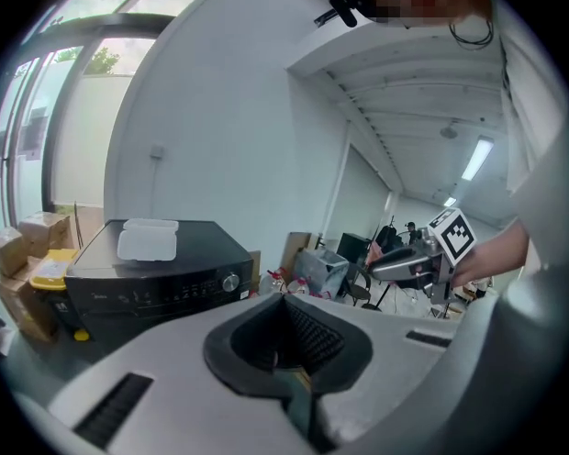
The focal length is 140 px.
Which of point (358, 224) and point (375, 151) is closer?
point (375, 151)

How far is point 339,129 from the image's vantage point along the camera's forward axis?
164.5 centimetres

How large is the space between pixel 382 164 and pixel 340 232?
6.568 feet

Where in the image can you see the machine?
(156, 271)

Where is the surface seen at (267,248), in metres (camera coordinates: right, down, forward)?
(-0.190, 0.232, 1.536)

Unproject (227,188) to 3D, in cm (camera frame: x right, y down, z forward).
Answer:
(-47.9, -32.7, 108.9)

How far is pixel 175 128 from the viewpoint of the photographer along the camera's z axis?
71.4cm

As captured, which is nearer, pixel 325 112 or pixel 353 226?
pixel 325 112

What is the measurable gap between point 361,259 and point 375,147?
214.3cm

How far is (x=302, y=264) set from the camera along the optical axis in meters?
1.752

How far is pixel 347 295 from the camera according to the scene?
223.0 centimetres

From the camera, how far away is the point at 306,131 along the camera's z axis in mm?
1361

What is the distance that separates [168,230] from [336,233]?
102.53 inches

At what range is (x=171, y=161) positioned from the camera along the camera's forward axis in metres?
0.778

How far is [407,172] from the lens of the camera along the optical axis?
301.7 cm

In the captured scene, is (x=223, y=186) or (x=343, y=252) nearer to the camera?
(x=223, y=186)

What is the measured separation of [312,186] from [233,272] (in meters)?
1.479

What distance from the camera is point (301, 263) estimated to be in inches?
69.65
